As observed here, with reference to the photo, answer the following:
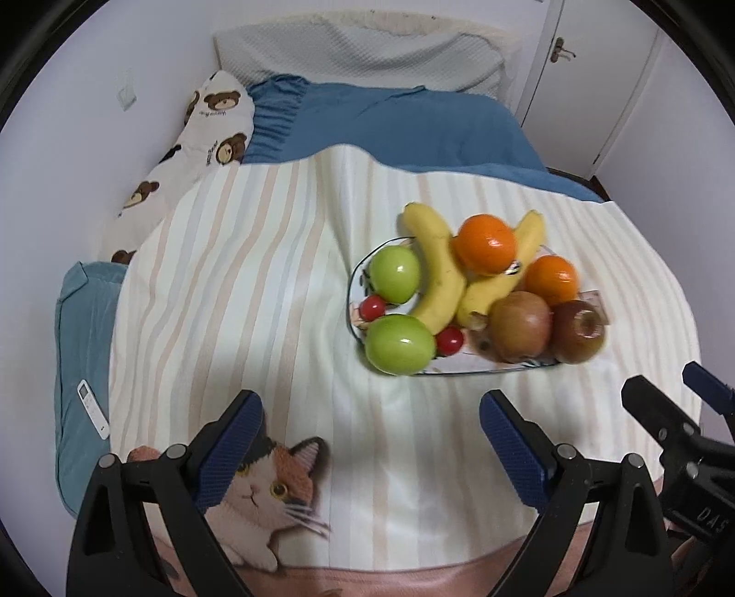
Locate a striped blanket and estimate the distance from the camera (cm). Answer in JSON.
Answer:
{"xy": [257, 274], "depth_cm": 28.3}

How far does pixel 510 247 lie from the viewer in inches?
9.21

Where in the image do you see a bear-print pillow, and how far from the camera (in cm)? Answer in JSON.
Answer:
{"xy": [206, 133], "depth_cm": 76.2}

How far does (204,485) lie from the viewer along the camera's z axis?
60 mm

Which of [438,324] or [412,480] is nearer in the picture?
[412,480]

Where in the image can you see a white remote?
[92, 408]

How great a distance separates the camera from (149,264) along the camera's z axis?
11.42 inches

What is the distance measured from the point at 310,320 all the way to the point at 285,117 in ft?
3.492

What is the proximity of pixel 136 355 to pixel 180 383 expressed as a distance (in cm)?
10.6

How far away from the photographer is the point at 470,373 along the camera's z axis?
0.261m

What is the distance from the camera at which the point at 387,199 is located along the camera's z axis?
1.076ft

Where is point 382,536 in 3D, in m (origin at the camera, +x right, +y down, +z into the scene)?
(0.012, 0.193, 0.184)

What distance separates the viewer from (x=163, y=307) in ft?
0.919

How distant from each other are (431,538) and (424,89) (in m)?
1.562

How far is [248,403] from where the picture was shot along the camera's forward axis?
10.0 centimetres

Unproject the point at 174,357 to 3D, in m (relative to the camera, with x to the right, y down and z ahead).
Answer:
(-0.205, 0.049, 0.244)

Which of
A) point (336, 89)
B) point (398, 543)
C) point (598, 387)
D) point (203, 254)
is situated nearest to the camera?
point (398, 543)

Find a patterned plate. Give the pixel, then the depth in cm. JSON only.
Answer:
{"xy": [487, 365], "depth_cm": 25.0}

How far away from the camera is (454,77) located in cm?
100.4

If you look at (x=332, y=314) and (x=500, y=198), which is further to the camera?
(x=500, y=198)

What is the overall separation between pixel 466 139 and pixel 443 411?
1.014m
